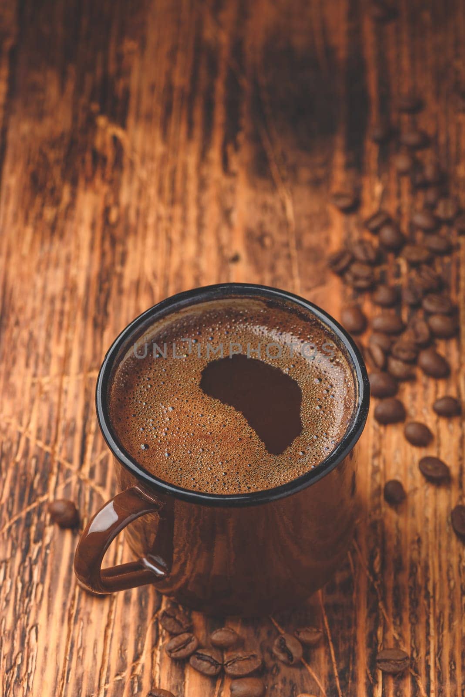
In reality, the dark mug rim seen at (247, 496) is 8.3 centimetres wide.
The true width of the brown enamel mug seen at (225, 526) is 9.0 centimetres.
